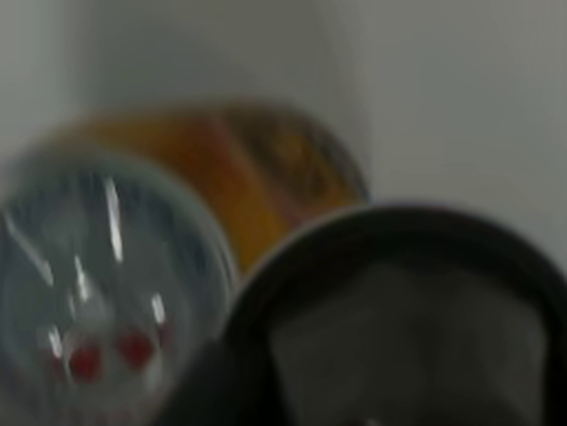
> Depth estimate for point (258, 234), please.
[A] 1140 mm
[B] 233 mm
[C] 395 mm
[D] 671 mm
B
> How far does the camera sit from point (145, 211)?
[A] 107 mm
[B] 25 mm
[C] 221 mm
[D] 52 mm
C
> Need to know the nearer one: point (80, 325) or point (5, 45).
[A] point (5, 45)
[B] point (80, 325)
B
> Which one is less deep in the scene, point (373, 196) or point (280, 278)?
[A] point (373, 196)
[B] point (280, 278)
B
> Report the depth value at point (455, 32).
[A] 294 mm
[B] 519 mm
A
